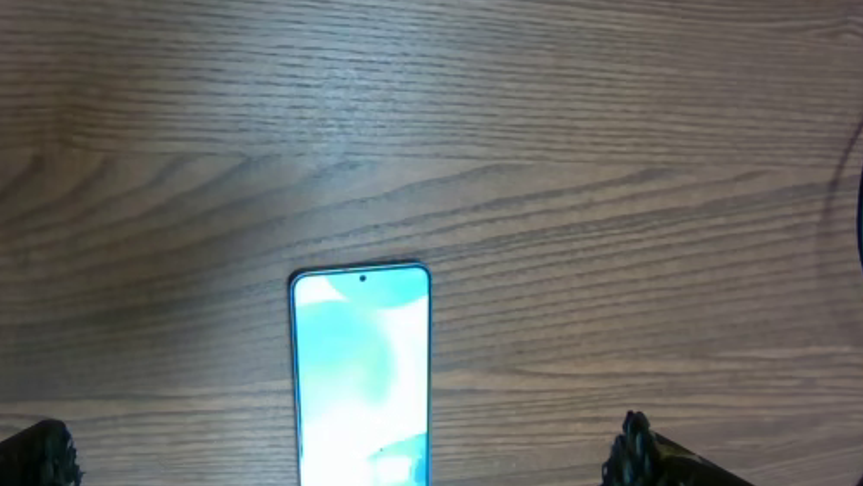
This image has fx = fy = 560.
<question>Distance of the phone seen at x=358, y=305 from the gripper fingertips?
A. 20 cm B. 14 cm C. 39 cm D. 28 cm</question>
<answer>A.</answer>
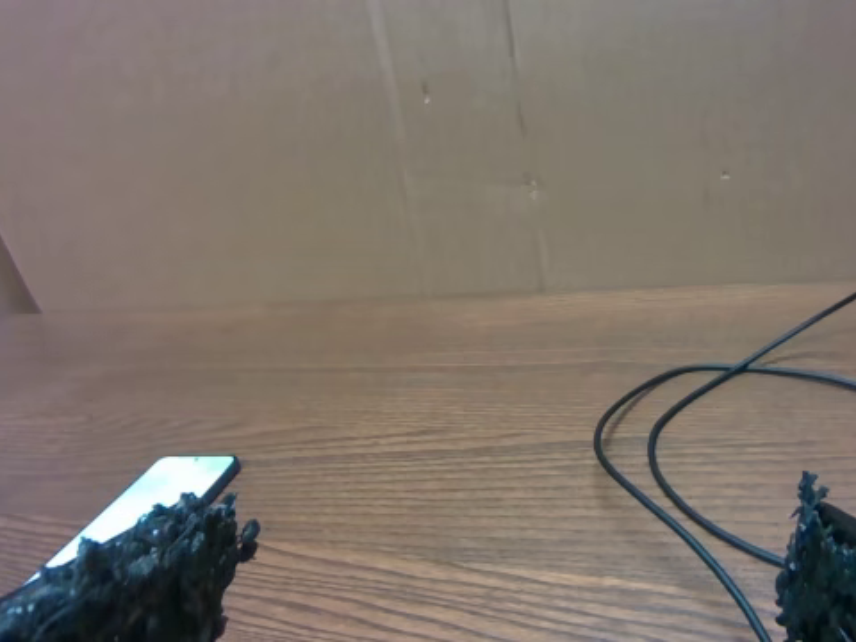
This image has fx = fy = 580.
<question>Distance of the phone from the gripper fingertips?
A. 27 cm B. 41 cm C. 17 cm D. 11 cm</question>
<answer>B.</answer>
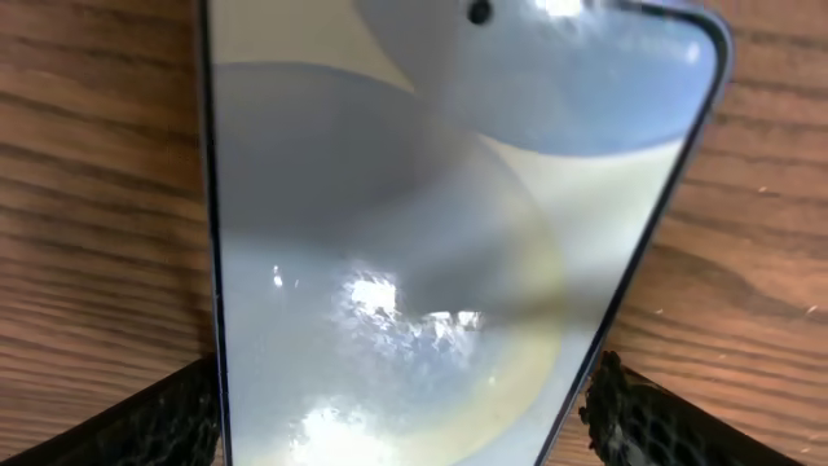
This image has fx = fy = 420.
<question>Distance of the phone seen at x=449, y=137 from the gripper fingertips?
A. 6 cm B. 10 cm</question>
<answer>A.</answer>
